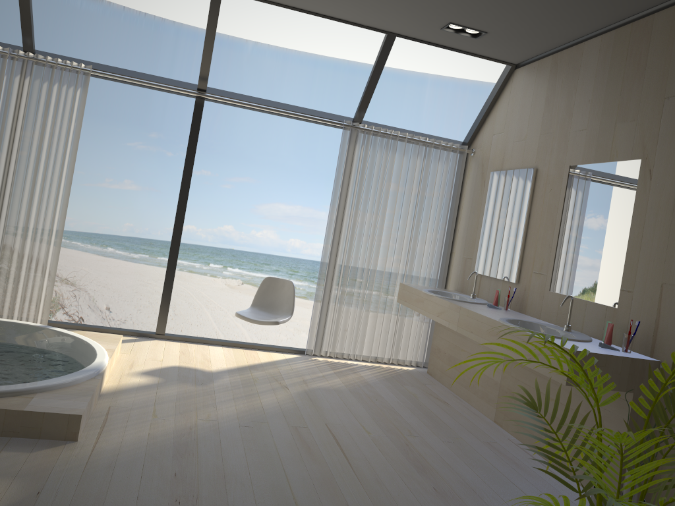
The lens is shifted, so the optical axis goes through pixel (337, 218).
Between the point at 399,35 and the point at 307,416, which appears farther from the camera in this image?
the point at 399,35

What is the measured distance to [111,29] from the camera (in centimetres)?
1394

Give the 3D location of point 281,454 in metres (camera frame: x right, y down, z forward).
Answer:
(-0.28, 1.19, 2.93)

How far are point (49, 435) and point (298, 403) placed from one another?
1561mm

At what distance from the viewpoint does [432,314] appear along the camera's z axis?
14.5ft

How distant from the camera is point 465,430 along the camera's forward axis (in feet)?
12.5

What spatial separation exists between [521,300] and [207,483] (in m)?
2.65

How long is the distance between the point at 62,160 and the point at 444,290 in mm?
3336

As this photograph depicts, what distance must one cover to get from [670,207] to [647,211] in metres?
0.15

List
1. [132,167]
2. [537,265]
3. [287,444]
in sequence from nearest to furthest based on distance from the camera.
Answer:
[287,444] < [537,265] < [132,167]

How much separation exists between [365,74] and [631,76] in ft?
40.5

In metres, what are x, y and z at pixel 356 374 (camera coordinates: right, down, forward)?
(0.15, 1.29, 4.79)

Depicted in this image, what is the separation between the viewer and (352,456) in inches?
120

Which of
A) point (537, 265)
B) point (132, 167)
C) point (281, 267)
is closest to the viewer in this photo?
point (537, 265)

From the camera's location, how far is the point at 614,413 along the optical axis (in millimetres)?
3036

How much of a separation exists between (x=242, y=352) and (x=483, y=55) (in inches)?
125

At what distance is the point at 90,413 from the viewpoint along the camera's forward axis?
3.04 meters

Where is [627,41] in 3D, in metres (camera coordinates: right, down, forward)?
(1.80, -1.09, 3.61)

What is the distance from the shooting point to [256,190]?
15.2 meters

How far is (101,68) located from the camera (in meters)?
4.71

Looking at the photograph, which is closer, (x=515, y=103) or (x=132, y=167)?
(x=515, y=103)

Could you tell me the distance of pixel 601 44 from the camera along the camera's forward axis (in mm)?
3851

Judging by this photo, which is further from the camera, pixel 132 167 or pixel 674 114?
pixel 132 167
